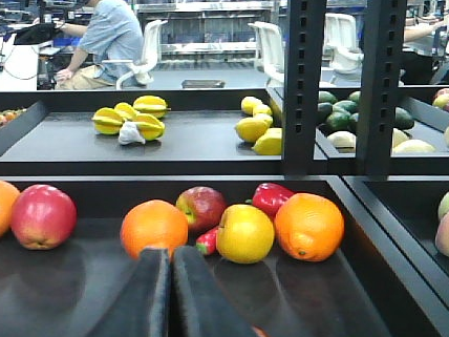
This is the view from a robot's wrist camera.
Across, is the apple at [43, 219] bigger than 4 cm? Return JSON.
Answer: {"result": true}
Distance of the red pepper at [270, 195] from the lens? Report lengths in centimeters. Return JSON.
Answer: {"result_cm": 81}
